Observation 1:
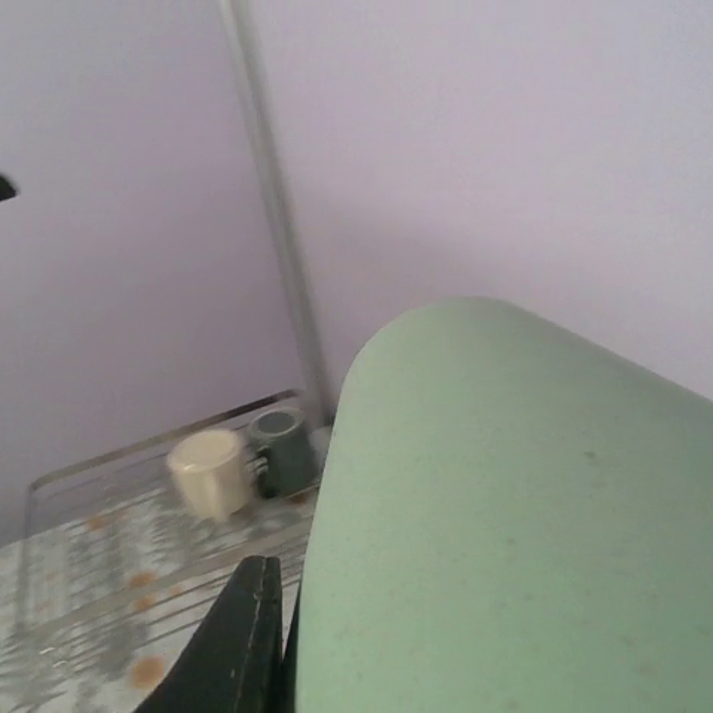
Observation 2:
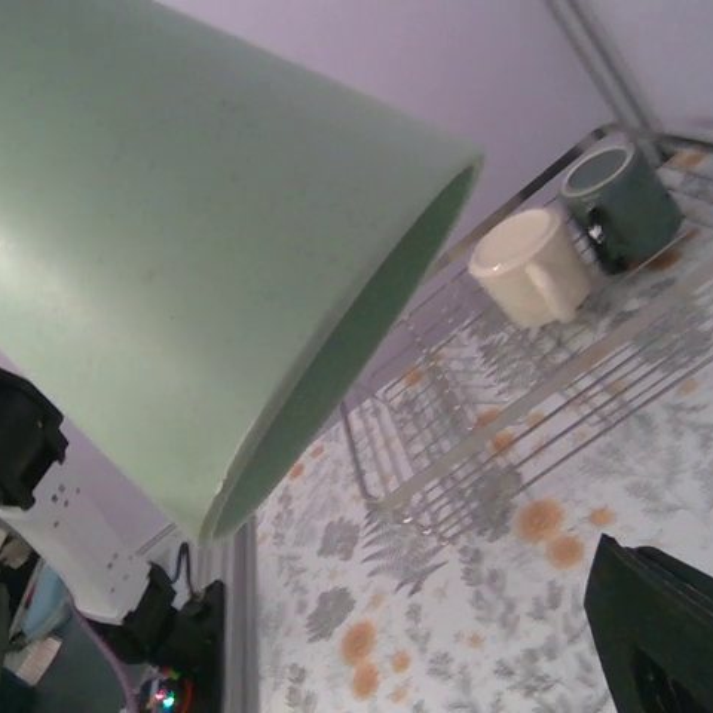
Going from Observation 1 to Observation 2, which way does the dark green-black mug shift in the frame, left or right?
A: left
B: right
B
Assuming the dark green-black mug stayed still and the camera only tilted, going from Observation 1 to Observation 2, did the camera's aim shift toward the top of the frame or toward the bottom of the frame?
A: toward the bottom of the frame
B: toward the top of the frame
A
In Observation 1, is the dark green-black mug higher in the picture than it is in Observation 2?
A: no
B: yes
A
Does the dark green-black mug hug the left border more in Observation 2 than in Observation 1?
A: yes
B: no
B
